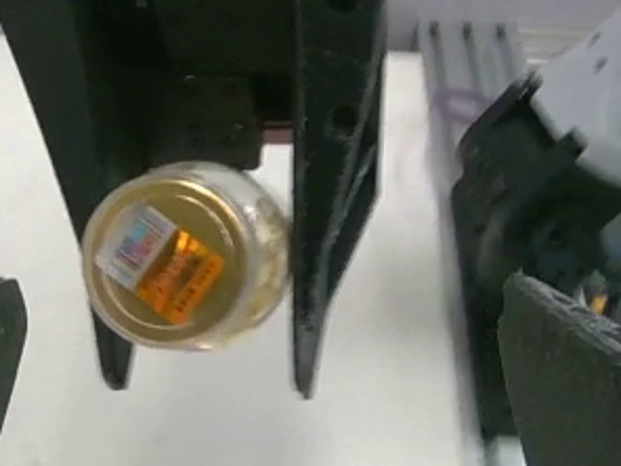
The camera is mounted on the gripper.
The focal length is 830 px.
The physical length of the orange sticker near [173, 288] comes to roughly 2 cm.
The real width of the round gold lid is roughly 4 cm.
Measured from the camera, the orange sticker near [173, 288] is 18 cm away.
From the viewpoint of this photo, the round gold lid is 18 cm away.
